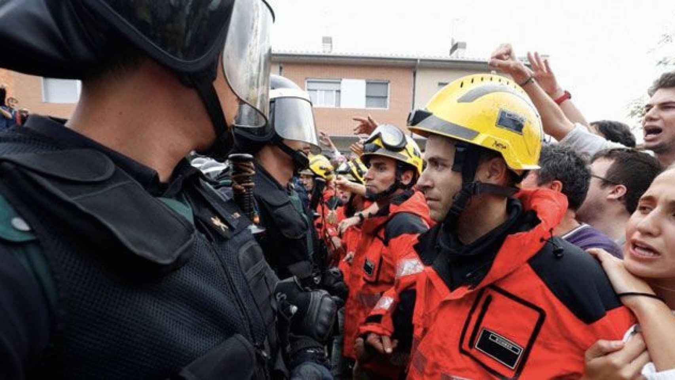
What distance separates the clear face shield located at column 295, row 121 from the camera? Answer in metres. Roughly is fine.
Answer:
1.8
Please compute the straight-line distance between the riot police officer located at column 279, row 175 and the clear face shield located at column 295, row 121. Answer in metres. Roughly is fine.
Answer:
0.2
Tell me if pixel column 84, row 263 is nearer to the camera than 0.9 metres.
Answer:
Yes
